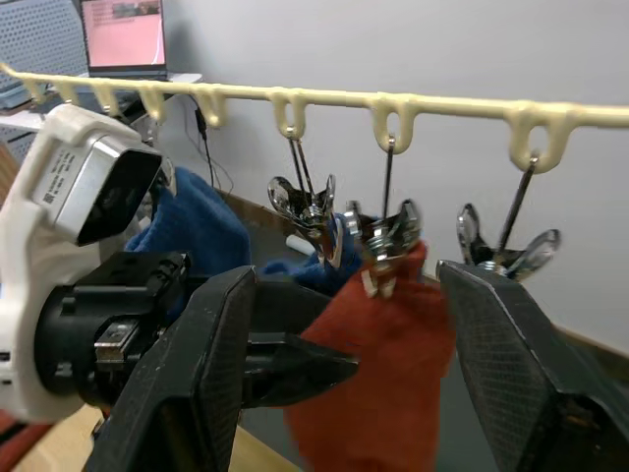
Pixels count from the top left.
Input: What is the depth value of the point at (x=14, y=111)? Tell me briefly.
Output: Roughly 100.0 cm from the viewpoint.
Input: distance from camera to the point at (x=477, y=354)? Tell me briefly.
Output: Depth: 8.3 cm.
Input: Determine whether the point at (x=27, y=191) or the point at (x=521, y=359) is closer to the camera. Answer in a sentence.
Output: The point at (x=521, y=359) is in front.
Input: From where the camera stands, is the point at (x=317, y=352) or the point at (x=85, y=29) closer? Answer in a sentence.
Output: The closer one is the point at (x=317, y=352).
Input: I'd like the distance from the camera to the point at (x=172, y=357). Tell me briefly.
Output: Depth: 6.7 cm.
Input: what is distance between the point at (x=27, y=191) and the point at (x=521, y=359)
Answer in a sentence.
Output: It's about 15.1 cm.
